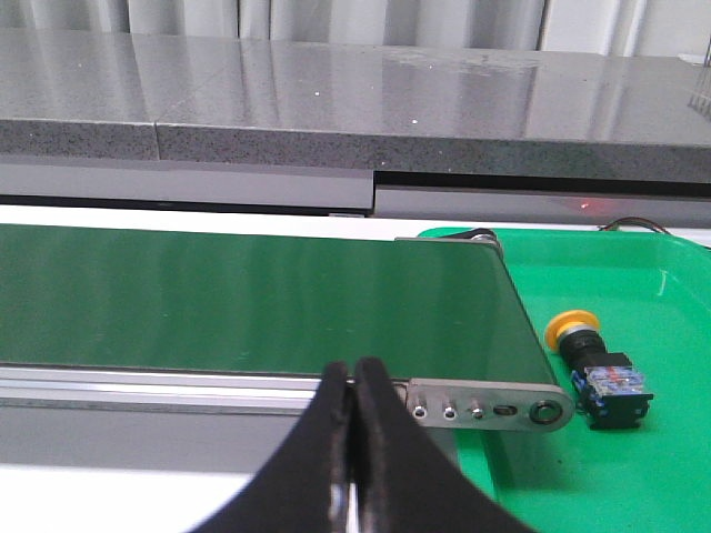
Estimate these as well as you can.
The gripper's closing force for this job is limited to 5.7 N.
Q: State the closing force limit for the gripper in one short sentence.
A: The gripper's closing force is limited to 5.7 N.
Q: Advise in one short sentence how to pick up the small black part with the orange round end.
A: Grip it gently around its black body, keeping pressure off the orange end and the clear-looking block.
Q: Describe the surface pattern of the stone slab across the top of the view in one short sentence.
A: It is polished and grey with a fine speckled pattern.
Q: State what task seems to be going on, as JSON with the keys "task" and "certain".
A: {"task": "handling or assembling parts around a dark green panel with metal edging", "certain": false}
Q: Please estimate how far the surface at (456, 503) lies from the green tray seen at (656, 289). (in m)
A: approximately 0.503 m
